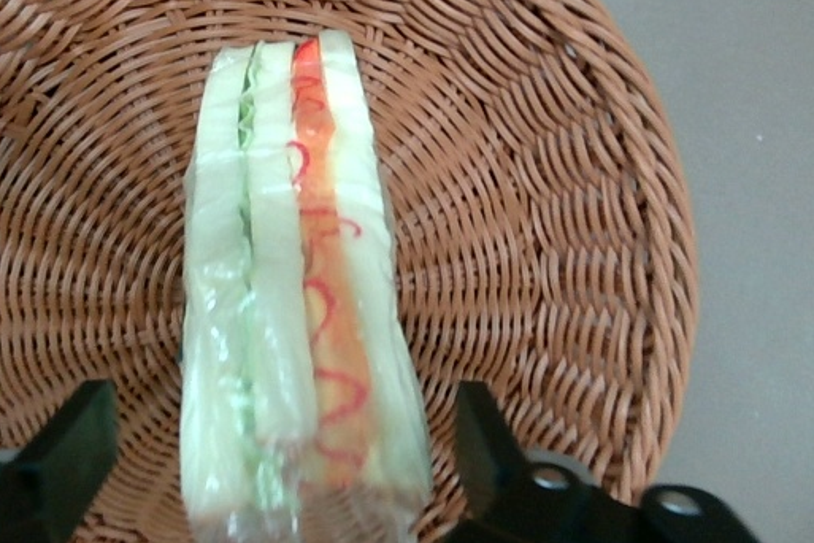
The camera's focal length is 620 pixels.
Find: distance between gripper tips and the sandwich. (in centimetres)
around 4.4 centimeters
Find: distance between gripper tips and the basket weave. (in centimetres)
around 13.5 centimeters
